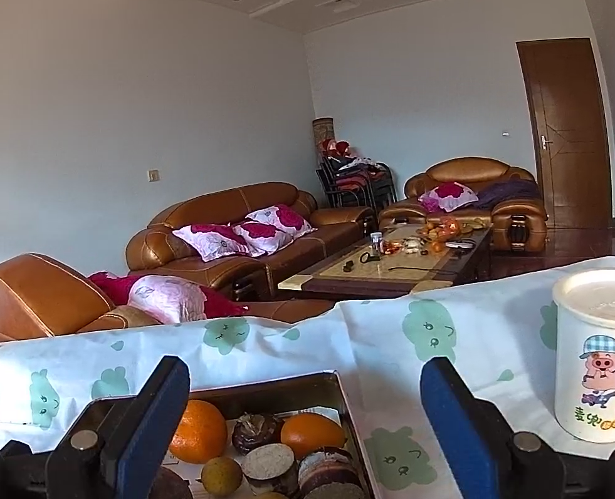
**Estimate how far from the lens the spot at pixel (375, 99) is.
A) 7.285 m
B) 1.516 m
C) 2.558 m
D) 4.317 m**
D) 4.317 m

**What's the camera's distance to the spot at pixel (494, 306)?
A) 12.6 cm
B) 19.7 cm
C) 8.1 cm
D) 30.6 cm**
D) 30.6 cm

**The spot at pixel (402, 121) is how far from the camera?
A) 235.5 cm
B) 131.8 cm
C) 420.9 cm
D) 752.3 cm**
C) 420.9 cm

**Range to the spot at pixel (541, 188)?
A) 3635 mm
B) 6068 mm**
A) 3635 mm

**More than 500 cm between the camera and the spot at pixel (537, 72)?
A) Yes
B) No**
B) No

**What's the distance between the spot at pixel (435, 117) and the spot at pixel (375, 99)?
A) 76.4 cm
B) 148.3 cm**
A) 76.4 cm

